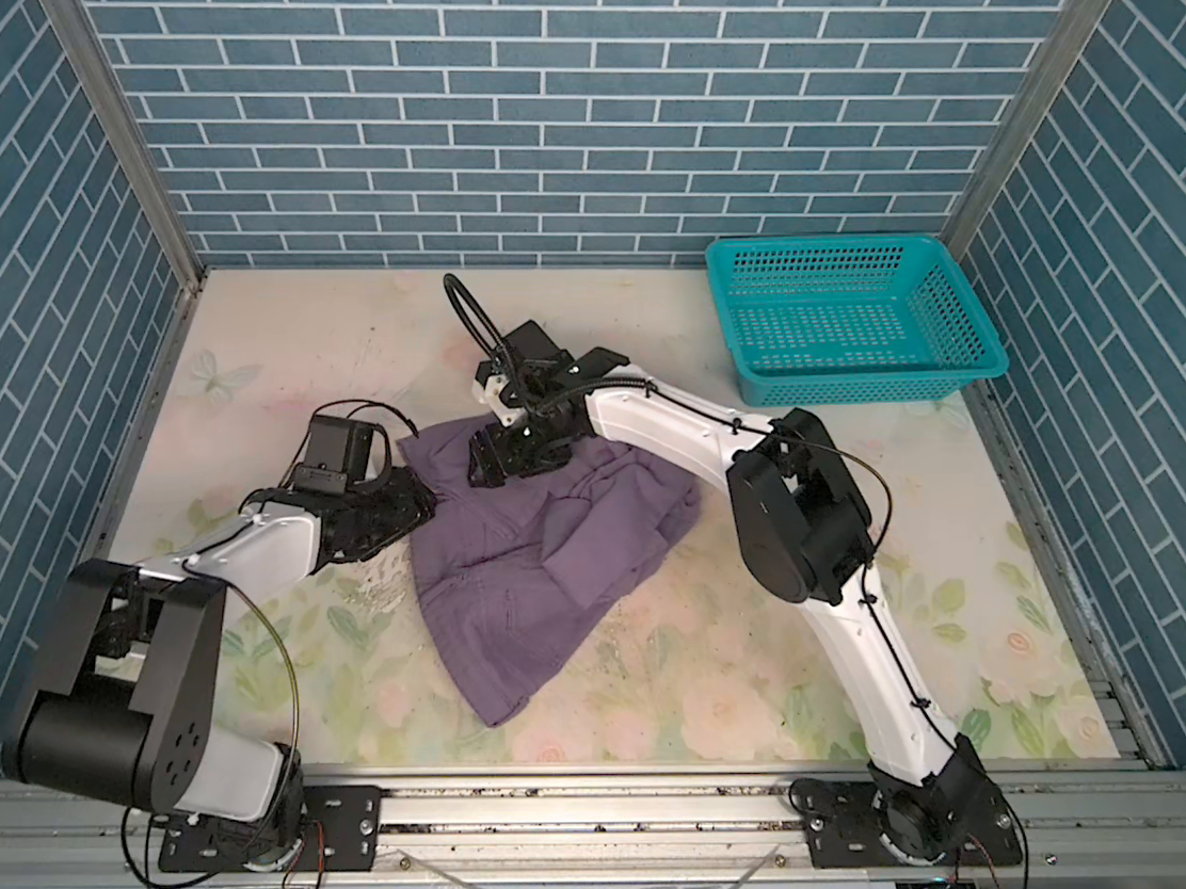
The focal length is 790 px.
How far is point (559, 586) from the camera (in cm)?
83.4
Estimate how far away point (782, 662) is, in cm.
85.9
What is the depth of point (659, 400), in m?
0.689
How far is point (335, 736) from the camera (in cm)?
81.1
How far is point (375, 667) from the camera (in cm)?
85.3
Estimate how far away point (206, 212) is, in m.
1.186
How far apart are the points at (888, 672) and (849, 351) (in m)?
0.589
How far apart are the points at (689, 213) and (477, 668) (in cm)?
71.6
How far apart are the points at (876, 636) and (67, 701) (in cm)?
56.7
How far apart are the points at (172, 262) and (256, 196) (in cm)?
18.9
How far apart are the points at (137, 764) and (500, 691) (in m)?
0.437
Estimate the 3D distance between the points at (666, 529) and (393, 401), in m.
0.408
